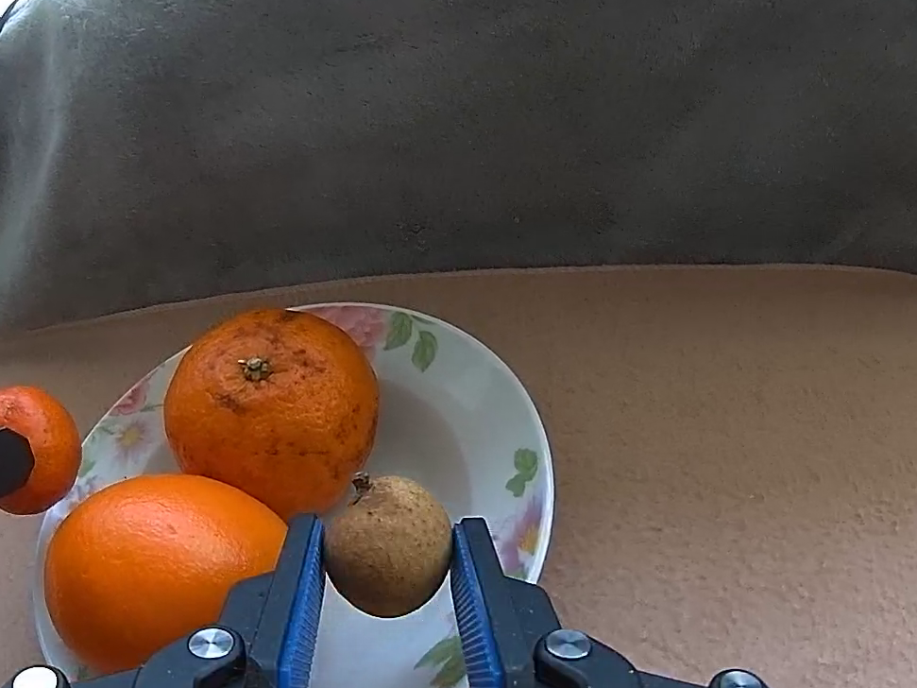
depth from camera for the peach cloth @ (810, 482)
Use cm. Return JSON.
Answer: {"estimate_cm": 15.5}
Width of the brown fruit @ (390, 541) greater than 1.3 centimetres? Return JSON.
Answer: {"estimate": true}
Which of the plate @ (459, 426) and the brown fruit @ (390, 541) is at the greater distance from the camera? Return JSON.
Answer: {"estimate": "plate"}
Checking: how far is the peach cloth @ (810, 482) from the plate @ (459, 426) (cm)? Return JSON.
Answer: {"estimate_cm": 12.5}
